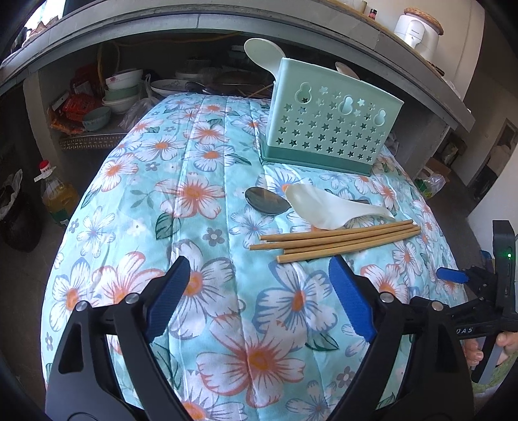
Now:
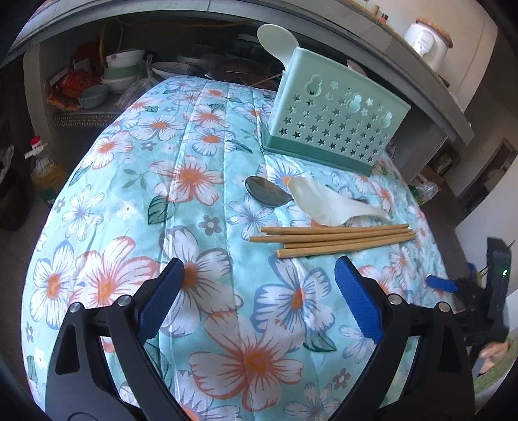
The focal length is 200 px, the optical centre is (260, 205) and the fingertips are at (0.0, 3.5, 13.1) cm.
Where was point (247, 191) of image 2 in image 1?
[247, 202]
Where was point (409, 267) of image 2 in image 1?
[414, 263]
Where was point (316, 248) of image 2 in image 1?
[316, 252]
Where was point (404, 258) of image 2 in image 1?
[409, 254]
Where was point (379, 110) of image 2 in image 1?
[372, 109]
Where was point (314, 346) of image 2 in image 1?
[316, 345]
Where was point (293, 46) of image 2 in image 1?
[279, 57]
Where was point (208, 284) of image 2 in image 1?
[213, 291]
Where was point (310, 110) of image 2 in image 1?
[303, 117]
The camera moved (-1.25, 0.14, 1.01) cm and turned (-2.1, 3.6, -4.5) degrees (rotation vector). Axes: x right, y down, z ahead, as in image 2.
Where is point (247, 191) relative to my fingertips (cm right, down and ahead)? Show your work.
Same point in image 1: (247, 202)
Lens distortion: small
Corrected for the turn = (247, 202) rotated by (2.1, -3.6, 4.5) degrees = (235, 193)
Shift in x = 235 - 247 = -12 px
Pixels from centre = 235 - 260 = -25 px
Depth = (focal length · move right - pixels from centre · move ahead) / shift = (200 · (-1.25) - (-25) · 1.01) / (-12) = (-250 - (-25.25)) / (-12) = -224.75 / (-12) = 18.7 cm
Right of the camera = (x - centre x) · depth / focal length = (247 - 260) · 18.7 / 200 = -1.2 cm
Down from the camera = (y - centre y) · depth / focal length = (191 - 205) · 18.7 / 200 = -1.3 cm
From the fingertips = (right, down, depth) - fingertips = (-1.2, -1.3, 18.7) - (0.0, 3.5, 13.1) = (-1.2, -4.8, 5.6) cm
Would closing now pinch that exact spot? no
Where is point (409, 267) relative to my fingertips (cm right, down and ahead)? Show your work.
Same point in image 1: (414, 263)
Lens distortion: large, but it has little effect on this depth
Corrected for the turn = (414, 263) rotated by (2.1, -3.6, 4.5) degrees = (389, 264)
Shift in x = 389 - 409 = -20 px
Pixels from centre = 389 - 260 = 129 px
Depth = (focal length · move right - pixels from centre · move ahead) / shift = (200 · (-1.25) - 129 · 1.01) / (-20) = (-250 - 130.29) / (-20) = -380.29 / (-20) = 19.0 cm
Right of the camera ≈ 18.8 cm
Down from the camera ≈ 7.8 cm
From the fingertips = (right, down, depth) - fingertips = (18.8, 7.8, 19.0) - (0.0, 3.5, 13.1) = (18.8, 4.3, 5.9) cm
Would closing now pinch that exact spot? no
